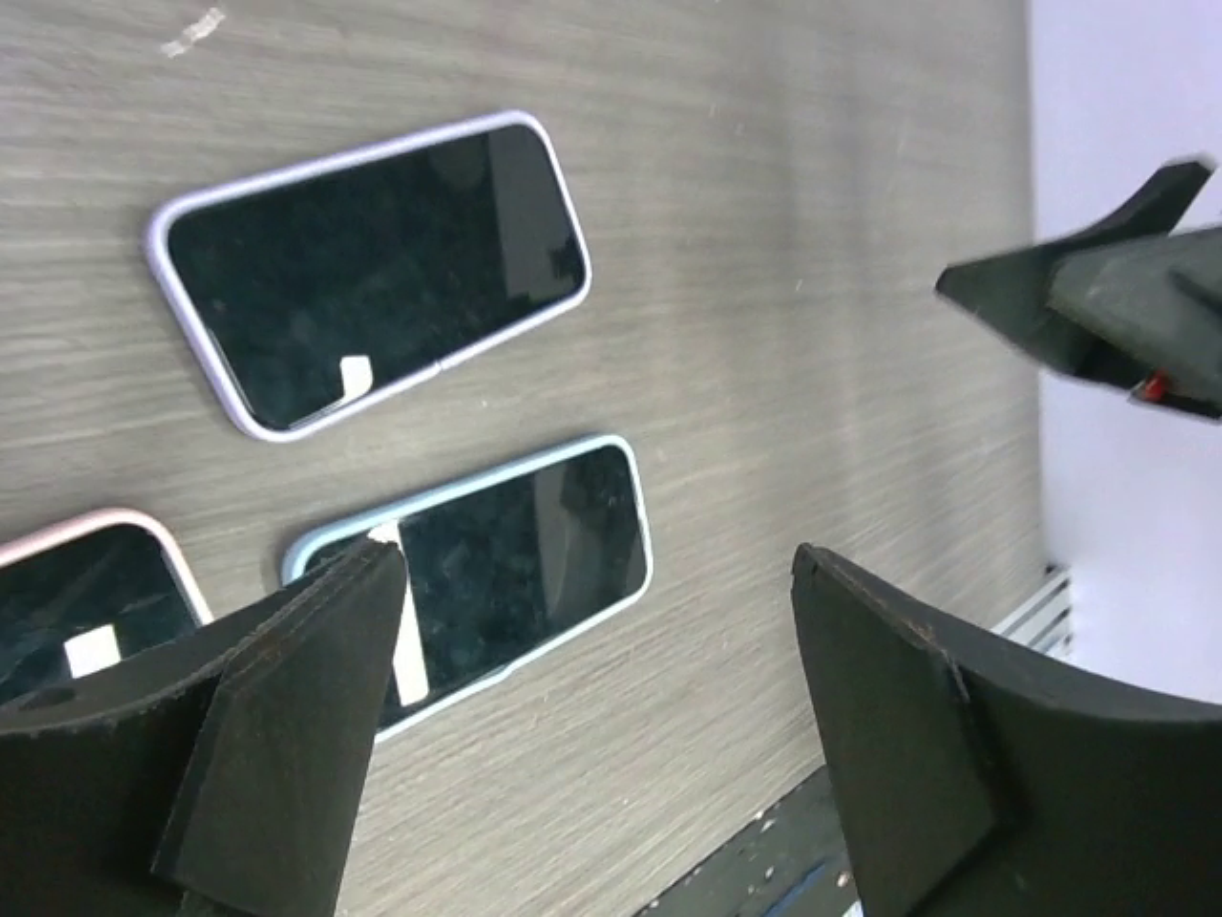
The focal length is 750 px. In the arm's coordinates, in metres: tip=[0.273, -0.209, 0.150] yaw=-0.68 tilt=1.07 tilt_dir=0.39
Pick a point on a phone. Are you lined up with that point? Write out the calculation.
Phone: pixel (329, 281)
Spot straight below the gripper: (330, 516)
Error right in the image ~ -0.006 m
Error up in the image ~ 0.076 m
Image right, in the arm's axes = (cos(yaw), sin(yaw)) = (cos(-0.68), sin(-0.68)) = (0.778, -0.629)
Image up, in the arm's axes = (-sin(yaw), cos(yaw)) = (0.629, 0.778)
Move = error right * image right + error up * image up = -0.006 * (0.778, -0.629) + 0.076 * (0.629, 0.778) = (0.043, 0.063) m
Target = tip + move = (0.273, -0.209) + (0.043, 0.063) = (0.316, -0.146) m
Distance to move = sqrt(0.043**2 + 0.063**2) = 0.076 m
Lined up (within 0.02 m)? 0.076 >= 0.02, so no
